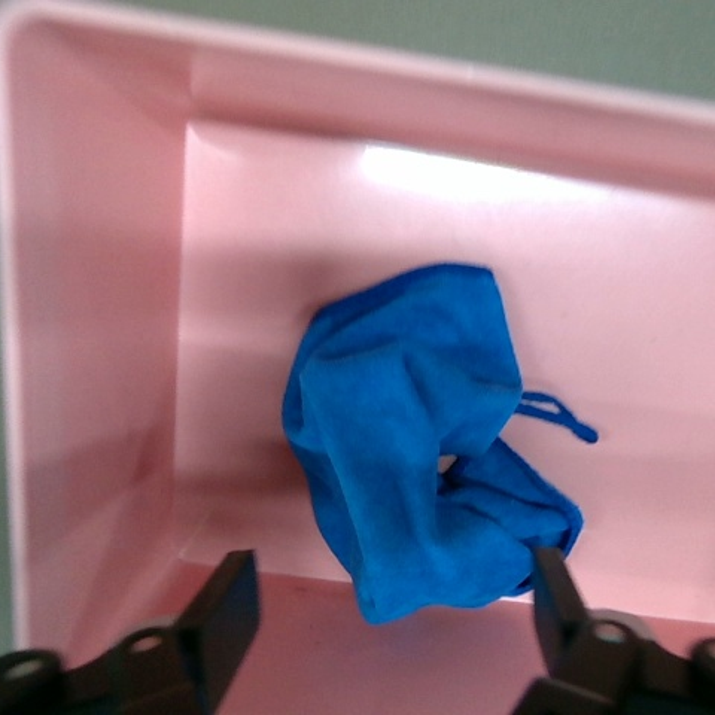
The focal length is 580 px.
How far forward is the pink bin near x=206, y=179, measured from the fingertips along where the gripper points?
10.0 cm

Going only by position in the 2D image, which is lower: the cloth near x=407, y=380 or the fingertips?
the fingertips

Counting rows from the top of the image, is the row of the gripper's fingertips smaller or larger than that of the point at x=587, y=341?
larger

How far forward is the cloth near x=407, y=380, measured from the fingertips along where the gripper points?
6.5 cm

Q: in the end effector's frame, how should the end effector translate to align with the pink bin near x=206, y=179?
8.6 cm left / 12.7 cm up

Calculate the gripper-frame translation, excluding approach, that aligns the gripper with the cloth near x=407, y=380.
0.2 cm right / 4.4 cm up

